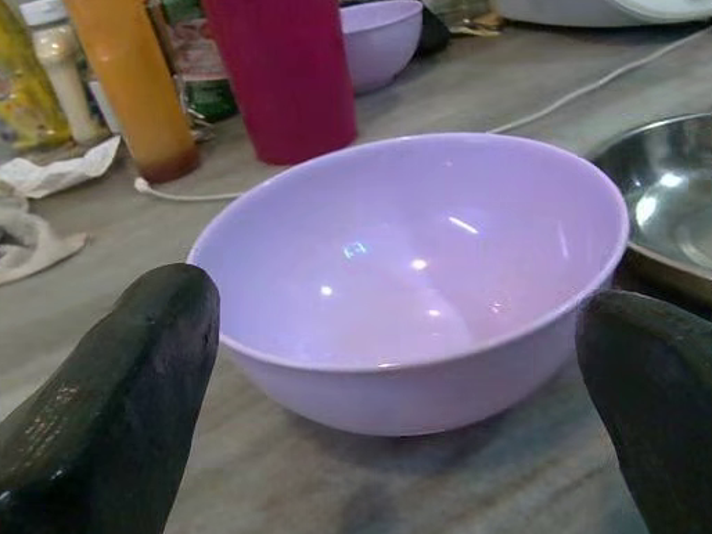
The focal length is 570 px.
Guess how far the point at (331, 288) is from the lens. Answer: 24.2cm.
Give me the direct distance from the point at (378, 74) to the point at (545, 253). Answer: 35.9cm.
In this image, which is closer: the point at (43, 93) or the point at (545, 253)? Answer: The point at (545, 253).
